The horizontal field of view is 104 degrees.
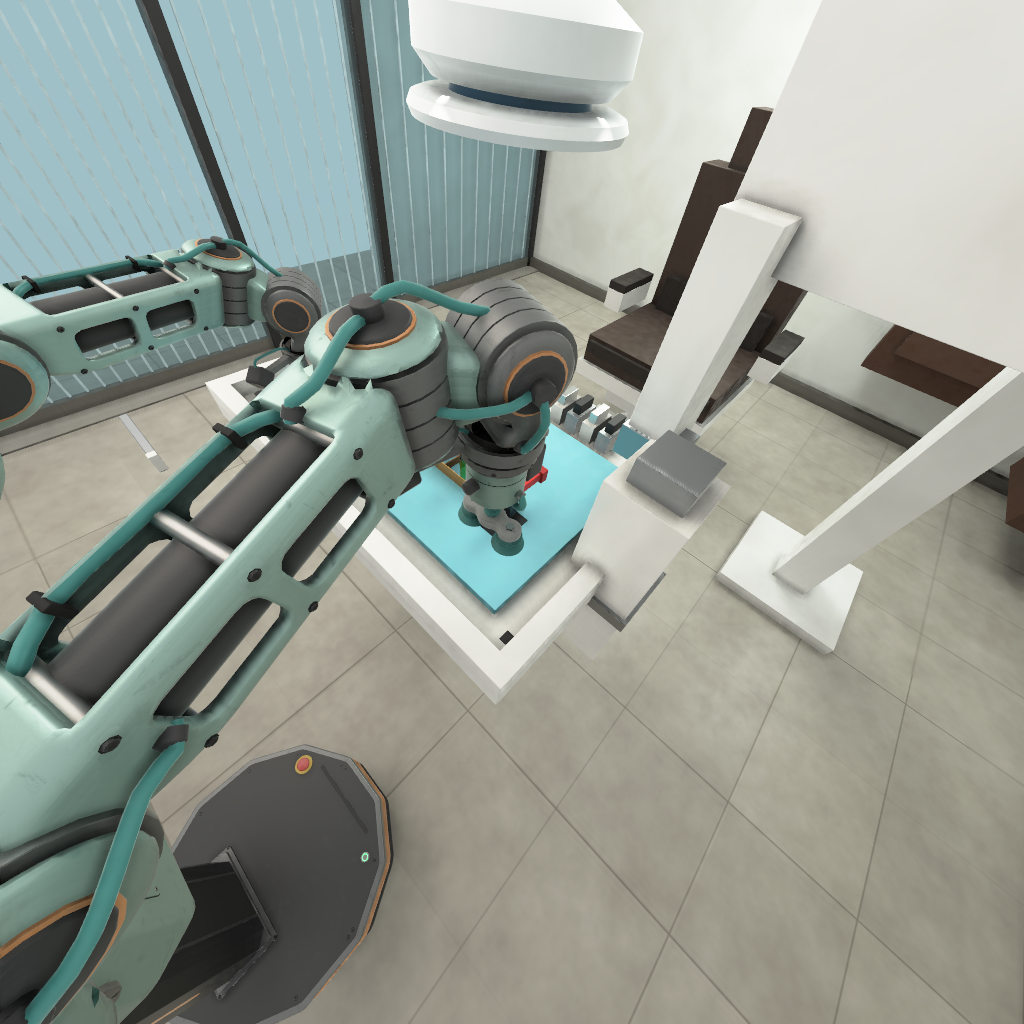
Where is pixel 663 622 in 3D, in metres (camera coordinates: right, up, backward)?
(0.711, -0.518, -1.865)

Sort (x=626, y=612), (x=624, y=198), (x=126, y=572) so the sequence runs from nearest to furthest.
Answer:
(x=626, y=612), (x=126, y=572), (x=624, y=198)

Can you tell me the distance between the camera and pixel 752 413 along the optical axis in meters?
3.01

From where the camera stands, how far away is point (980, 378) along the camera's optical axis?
2.33 meters

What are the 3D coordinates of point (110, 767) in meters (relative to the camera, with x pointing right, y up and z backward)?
(-0.134, -0.085, -0.133)

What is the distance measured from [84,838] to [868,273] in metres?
1.00

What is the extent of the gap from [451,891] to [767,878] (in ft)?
3.43

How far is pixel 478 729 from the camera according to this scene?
59.47 inches

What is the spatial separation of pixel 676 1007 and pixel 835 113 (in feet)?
6.75

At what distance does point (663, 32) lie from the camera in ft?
8.79

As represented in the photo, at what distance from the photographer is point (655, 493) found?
70.8cm

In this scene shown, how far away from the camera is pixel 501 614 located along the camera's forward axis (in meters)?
0.86

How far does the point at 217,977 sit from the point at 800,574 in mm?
2363

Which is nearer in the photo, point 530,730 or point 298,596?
point 298,596

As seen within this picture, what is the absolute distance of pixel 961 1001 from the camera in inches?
47.05

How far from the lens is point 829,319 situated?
2.88 meters

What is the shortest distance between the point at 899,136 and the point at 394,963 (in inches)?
81.66

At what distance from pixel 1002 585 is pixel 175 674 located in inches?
139.73

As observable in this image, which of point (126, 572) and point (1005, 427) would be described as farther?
point (126, 572)

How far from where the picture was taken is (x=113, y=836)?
0.14 metres

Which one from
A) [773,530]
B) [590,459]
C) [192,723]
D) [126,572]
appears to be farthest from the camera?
[773,530]

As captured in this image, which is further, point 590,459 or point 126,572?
point 126,572

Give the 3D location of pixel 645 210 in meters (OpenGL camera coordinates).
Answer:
(1.112, 2.512, -3.312)
